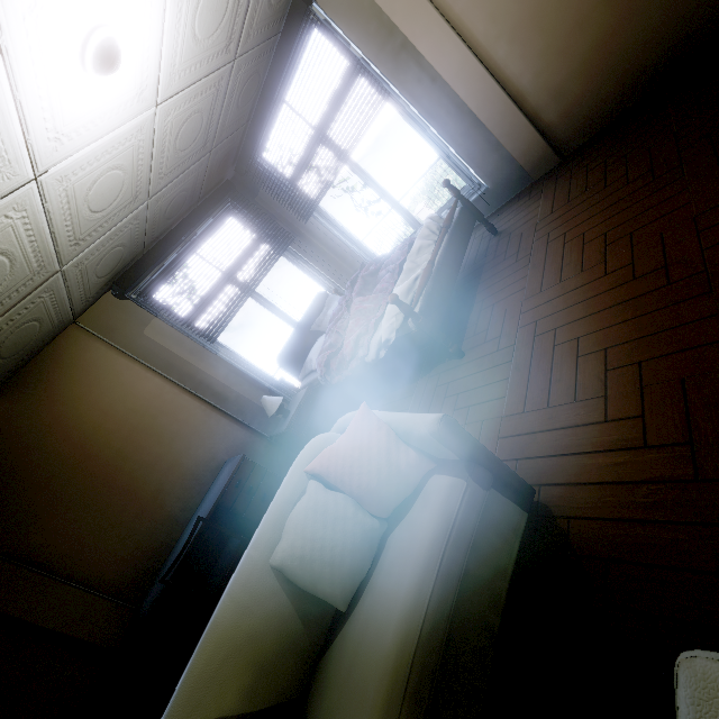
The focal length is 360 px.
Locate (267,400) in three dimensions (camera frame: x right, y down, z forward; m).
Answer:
(-1.01, 0.45, 3.97)

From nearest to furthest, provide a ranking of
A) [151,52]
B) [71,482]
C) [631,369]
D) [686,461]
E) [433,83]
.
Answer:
[686,461] < [631,369] < [151,52] < [71,482] < [433,83]

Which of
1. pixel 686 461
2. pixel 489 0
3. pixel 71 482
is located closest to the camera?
pixel 686 461

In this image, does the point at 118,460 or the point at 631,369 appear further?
the point at 118,460

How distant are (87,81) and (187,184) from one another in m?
2.08

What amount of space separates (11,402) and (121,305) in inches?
50.9

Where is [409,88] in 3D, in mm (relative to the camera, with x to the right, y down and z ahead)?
(490, -2658, 3521)

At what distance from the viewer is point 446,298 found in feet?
9.78

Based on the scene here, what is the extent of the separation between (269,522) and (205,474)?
253 cm

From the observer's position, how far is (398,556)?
1413 millimetres

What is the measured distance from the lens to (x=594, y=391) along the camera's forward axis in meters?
1.71

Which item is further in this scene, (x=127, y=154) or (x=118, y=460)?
(x=118, y=460)

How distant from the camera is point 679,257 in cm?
177

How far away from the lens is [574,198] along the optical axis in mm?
2900

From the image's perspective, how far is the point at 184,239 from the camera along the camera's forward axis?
13.7 feet

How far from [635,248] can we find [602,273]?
0.19 meters

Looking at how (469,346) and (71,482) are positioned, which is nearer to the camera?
(469,346)

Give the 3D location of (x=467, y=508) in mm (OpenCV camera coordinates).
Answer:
(409, 562, 1356)

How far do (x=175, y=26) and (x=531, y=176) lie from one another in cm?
328

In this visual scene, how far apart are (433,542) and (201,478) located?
3146 mm

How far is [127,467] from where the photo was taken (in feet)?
11.3

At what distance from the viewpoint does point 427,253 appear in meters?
3.21

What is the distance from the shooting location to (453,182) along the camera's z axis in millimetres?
20469
